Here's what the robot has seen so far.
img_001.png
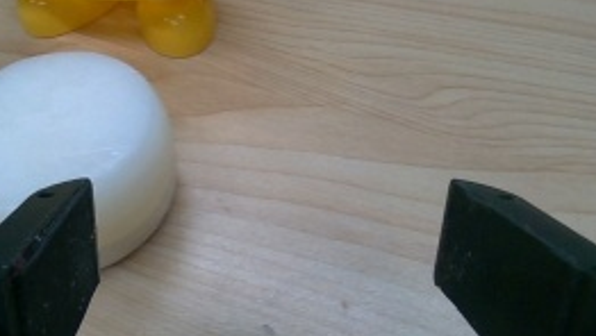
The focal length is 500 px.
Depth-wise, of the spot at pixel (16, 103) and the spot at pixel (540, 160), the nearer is the spot at pixel (16, 103).
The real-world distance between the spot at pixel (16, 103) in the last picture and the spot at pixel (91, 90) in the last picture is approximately 20 mm.
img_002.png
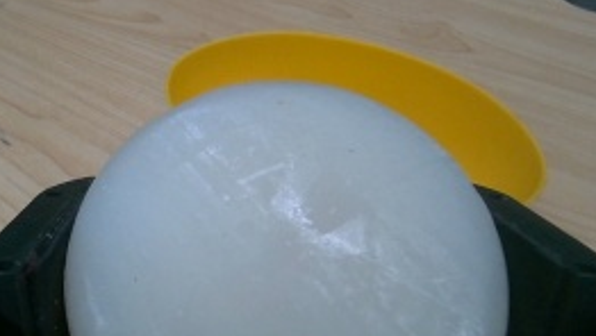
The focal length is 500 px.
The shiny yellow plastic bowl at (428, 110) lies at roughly 188 mm from the camera.
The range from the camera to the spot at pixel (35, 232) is 70 mm.
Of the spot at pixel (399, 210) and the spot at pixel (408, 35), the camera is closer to the spot at pixel (399, 210).
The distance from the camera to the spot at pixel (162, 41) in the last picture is 278 mm.
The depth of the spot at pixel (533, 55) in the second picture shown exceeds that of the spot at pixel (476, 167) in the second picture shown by 100 mm.
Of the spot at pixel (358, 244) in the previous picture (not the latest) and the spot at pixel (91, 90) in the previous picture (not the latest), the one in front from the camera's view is the spot at pixel (91, 90) in the previous picture (not the latest).
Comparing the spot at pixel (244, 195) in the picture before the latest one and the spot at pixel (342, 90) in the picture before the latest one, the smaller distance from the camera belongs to the spot at pixel (244, 195) in the picture before the latest one.
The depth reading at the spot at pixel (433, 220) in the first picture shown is 160 mm.
